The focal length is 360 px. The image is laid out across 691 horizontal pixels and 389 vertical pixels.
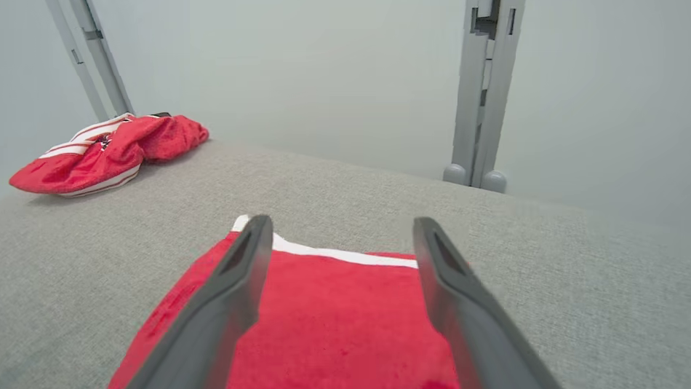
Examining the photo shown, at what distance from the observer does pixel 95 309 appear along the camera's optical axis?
0.26m

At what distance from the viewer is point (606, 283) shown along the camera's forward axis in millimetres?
256

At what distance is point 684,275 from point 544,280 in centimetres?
10.4

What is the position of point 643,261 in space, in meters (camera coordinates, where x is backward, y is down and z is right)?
(-0.275, 0.050, 0.225)

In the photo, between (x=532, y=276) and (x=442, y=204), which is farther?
(x=442, y=204)

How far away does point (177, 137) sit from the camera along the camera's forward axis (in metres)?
0.47

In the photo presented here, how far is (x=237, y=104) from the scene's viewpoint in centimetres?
87.1

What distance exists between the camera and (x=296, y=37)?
70.3cm

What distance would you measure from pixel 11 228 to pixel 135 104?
0.82 m

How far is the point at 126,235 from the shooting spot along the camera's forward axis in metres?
0.34

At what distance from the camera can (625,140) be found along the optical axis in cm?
53.2

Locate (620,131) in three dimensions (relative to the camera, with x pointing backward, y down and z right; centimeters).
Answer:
(-53.0, -9.1, 39.9)

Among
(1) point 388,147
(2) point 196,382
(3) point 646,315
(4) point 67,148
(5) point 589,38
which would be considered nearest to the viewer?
(2) point 196,382

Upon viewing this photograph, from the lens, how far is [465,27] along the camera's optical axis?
557 millimetres

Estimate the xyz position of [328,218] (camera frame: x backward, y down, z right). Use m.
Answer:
(-0.335, 0.023, -0.016)

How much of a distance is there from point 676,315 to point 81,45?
1.25m

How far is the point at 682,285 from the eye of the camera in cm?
25.2

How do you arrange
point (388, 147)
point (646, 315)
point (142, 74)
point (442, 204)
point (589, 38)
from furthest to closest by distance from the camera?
point (142, 74) > point (388, 147) > point (589, 38) > point (442, 204) > point (646, 315)

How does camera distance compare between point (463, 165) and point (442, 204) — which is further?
point (463, 165)

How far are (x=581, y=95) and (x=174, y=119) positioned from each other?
23.55 inches

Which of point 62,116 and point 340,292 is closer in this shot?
point 340,292

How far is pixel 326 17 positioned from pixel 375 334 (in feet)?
2.03

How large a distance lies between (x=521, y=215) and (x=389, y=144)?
0.41 metres
